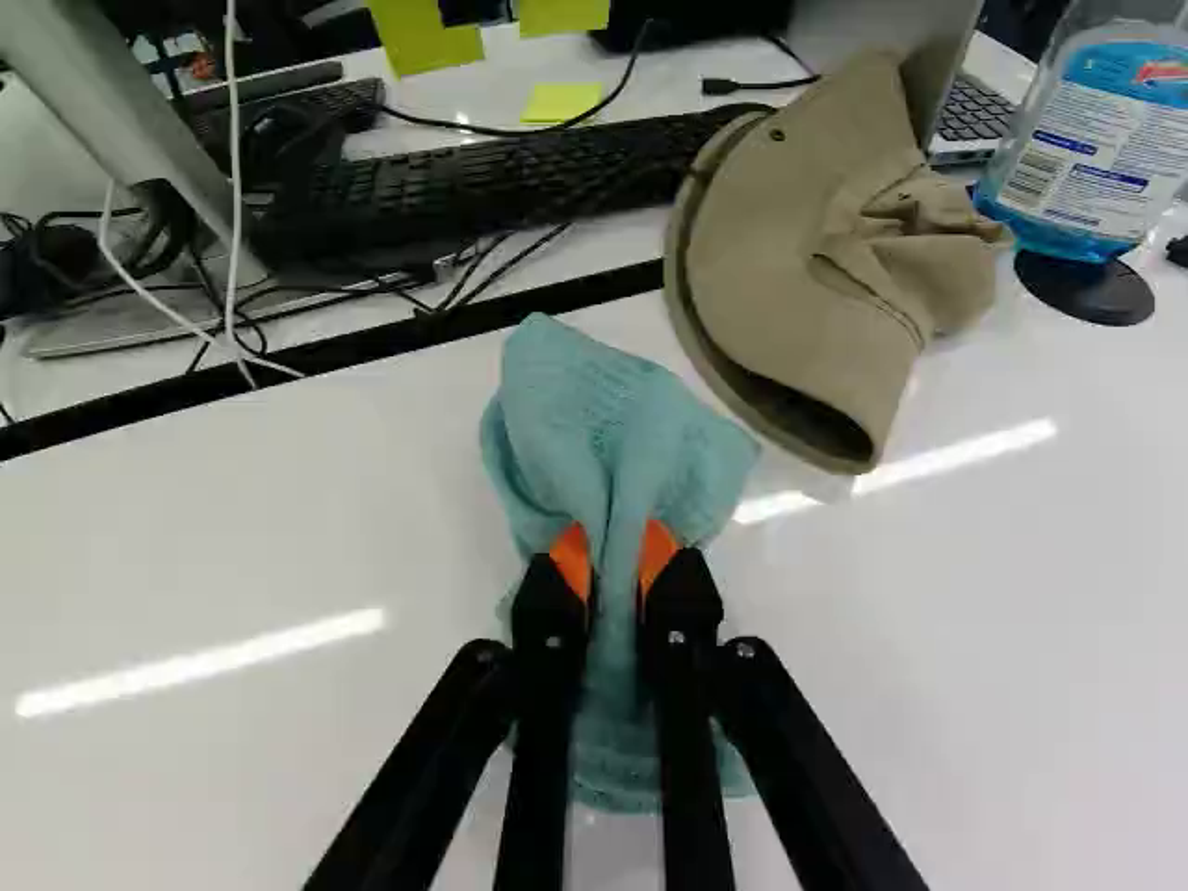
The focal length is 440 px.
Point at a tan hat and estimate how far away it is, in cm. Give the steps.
Location: (823, 251)
Edges: (697, 363), (962, 189)
Apparent size = √((962 - 697)² + (363 - 189)²) = 317 px
Actual size ≈ 20.8 cm
Distance from the camera = focal length · actual size / apparent size = 440 · 20.8 / 317 = 28.9 cm
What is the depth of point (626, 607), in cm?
13.1
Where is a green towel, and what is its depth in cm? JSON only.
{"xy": [596, 437], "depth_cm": 15.9}
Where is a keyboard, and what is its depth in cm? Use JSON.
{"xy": [526, 180], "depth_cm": 33.2}
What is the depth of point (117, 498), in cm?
24.6
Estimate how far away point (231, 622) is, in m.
0.206
